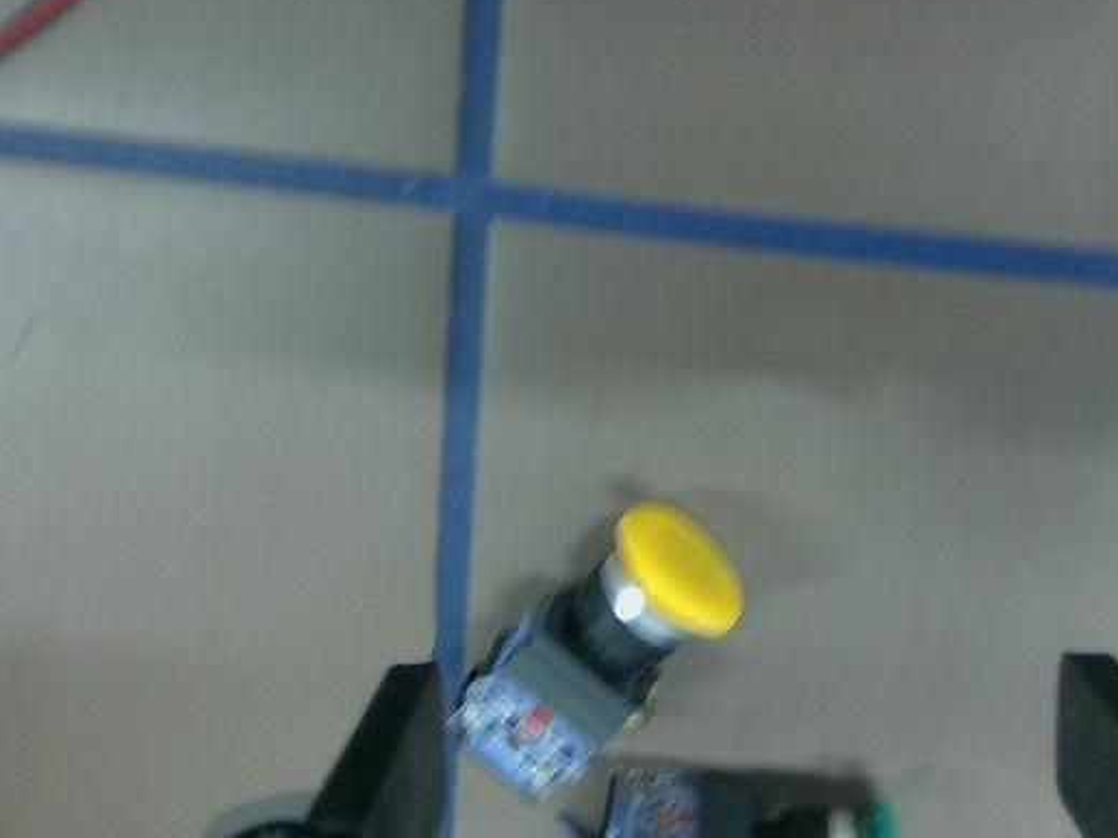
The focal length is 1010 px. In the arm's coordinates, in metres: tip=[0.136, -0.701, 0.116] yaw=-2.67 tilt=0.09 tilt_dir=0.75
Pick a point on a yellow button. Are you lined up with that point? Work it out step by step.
Yellow button: pixel (674, 561)
Going straight down, the gripper lands at: (750, 475)
Offset right in the image: about -0.019 m
Offset up in the image: about -0.015 m
Image right, in the arm's axes = (cos(yaw), sin(yaw)) = (cos(-2.67), sin(-2.67)) = (-0.891, -0.454)
Image up, in the arm's axes = (-sin(yaw), cos(yaw)) = (0.454, -0.891)
Move = offset right * image right + offset up * image up = -0.019 * (-0.891, -0.454) + (-0.015) * (0.454, -0.891) = (0.010, 0.022) m
Goal = tip + move = (0.136, -0.701) + (0.010, 0.022) = (0.146, -0.679) m
Distance to move = sqrt(0.010^2 + 0.022^2) = 0.024 m
Lined up (within 0.02 m)? 0.024 >= 0.02, so no
